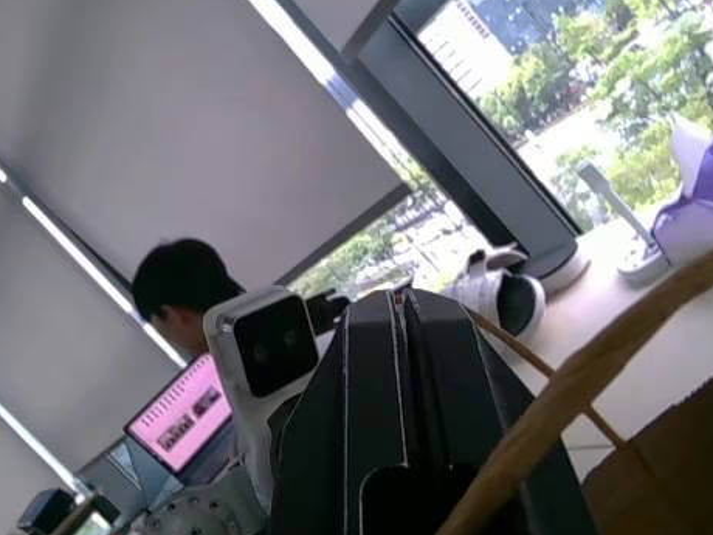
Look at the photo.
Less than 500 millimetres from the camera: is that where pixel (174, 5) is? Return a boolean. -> False
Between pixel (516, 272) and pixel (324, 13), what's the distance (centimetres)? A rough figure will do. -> Around 57 centimetres.
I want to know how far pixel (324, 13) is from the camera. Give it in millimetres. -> Around 1043 millimetres.
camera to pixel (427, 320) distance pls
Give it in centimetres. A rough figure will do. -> Around 8 centimetres.
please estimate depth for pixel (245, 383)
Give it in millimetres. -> Around 275 millimetres.
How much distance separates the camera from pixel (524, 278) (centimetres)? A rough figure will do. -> Around 77 centimetres.
